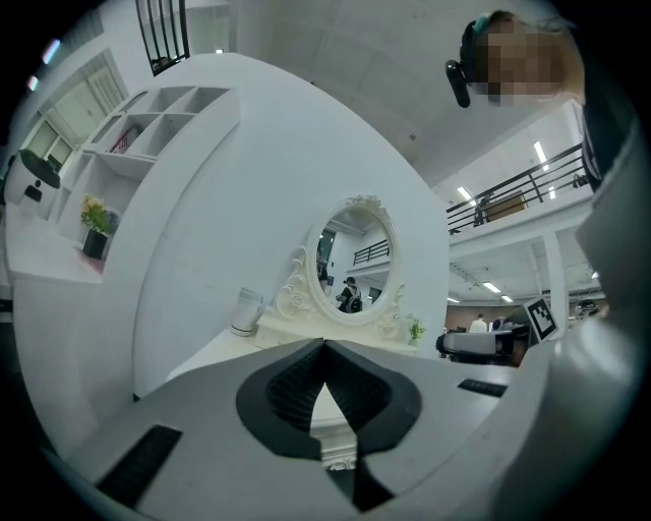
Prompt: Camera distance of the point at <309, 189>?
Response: Its depth is about 0.820 m.

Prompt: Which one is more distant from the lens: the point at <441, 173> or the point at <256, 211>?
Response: The point at <441, 173>.

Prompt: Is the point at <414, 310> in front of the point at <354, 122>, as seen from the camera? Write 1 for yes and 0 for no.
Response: 1

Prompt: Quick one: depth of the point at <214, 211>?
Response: 0.638 m from the camera.

